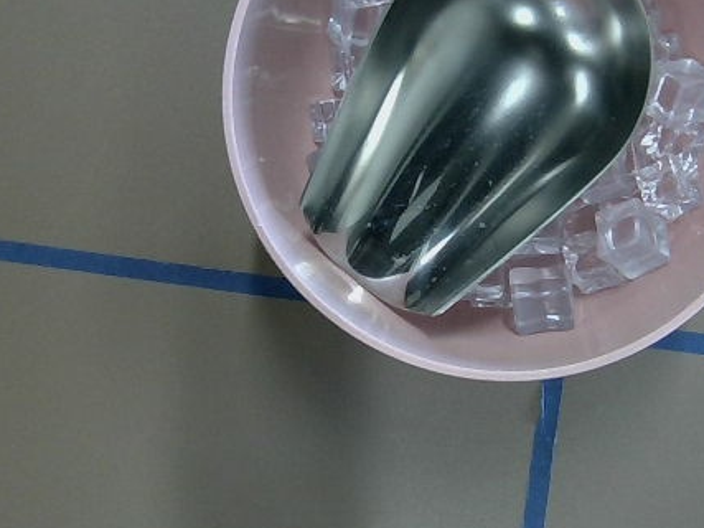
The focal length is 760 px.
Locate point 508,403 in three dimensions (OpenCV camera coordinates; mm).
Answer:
(75, 66, 358)

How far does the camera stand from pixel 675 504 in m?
0.349

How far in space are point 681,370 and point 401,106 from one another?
0.613ft

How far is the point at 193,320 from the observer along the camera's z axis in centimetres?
37.4

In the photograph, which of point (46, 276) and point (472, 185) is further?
point (46, 276)

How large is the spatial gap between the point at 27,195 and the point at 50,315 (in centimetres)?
5.9

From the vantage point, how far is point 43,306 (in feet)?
1.249

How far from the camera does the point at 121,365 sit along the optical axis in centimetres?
37.6

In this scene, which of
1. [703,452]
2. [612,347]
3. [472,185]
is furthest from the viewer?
[703,452]

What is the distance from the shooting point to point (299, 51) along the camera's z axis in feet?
1.049

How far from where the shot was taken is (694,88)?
0.300 meters

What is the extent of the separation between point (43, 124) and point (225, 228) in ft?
0.334

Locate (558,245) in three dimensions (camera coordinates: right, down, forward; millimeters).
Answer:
(86, -8, 314)

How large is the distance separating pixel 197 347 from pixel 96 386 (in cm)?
5.2

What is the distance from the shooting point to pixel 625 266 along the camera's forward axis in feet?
1.002

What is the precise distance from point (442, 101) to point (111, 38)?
0.611 ft

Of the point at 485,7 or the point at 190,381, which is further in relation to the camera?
the point at 190,381

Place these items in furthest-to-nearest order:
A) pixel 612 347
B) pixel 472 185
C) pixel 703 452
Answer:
pixel 703 452
pixel 472 185
pixel 612 347

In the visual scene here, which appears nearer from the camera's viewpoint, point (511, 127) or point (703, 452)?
point (511, 127)

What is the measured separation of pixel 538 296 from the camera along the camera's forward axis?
12.22 inches

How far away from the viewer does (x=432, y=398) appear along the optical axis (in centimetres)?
36.1

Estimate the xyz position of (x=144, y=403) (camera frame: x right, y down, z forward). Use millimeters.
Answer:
(-100, 67, 375)

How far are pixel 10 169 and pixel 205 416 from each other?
15.3cm
